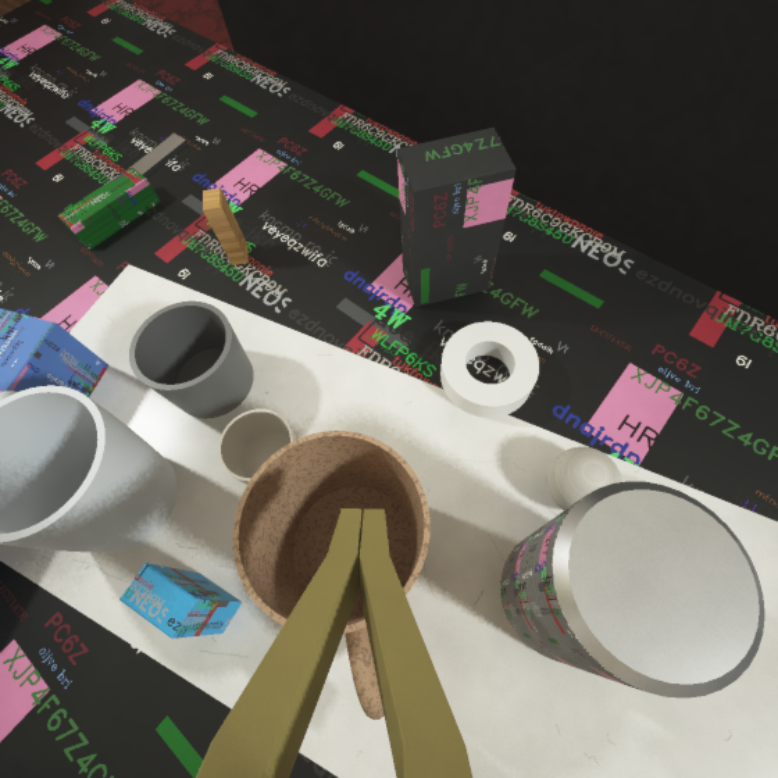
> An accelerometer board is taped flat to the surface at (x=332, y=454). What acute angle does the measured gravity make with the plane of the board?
3°
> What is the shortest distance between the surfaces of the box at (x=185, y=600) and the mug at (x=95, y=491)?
3.3 cm
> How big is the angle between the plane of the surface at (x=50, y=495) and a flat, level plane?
85°
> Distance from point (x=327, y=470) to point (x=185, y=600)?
9.0 cm
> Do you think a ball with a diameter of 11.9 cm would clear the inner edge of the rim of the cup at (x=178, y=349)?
No
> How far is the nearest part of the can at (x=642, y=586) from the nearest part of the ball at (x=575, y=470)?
0.7 cm
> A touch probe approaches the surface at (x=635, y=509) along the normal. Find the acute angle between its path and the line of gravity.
0°
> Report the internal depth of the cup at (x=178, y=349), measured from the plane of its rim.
4.8 cm
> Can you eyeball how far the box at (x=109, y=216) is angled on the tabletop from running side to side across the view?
47°
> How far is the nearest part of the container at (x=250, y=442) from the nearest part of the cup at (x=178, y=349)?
2.4 cm
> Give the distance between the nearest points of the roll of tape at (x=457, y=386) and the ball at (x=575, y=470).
4.1 cm
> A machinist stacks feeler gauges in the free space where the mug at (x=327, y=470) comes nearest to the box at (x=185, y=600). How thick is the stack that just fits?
2.8 cm
